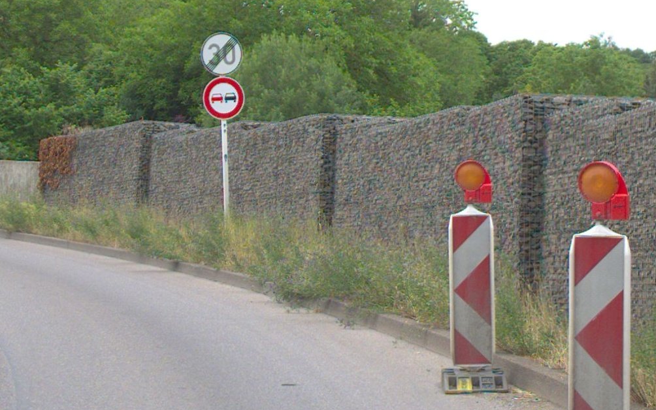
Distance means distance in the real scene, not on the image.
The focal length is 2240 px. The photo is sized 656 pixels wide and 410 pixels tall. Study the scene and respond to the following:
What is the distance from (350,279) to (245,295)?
15.5 feet

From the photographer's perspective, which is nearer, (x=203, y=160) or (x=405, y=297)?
(x=405, y=297)

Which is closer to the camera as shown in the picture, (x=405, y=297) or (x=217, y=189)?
(x=405, y=297)

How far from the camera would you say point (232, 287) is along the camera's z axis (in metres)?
27.1

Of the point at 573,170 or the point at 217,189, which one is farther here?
the point at 217,189

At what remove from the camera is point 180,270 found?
1199 inches

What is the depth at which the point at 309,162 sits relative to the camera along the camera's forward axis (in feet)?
102

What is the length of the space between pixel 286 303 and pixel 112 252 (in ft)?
35.9

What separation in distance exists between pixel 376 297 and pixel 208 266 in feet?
28.9

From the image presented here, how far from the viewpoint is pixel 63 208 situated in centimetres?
4012

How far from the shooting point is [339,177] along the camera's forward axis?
29.5 m

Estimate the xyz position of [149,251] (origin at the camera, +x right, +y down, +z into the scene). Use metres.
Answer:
(-2.67, 0.70, 33.63)

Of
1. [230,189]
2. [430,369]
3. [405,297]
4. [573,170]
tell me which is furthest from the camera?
[230,189]

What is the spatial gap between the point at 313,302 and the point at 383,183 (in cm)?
480

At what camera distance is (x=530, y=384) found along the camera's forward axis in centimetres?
1532

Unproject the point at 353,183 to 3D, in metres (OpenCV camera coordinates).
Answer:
(0.33, -0.28, 29.51)

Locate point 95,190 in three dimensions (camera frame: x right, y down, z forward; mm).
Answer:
(-4417, -275, 42360)

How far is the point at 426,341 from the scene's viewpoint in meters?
18.9

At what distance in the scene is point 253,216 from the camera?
1171 inches

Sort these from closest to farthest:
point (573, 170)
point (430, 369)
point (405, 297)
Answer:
1. point (430, 369)
2. point (573, 170)
3. point (405, 297)

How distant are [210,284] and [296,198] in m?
1.90

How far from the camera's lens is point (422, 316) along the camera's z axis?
2003cm

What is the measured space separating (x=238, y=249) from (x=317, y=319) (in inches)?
278
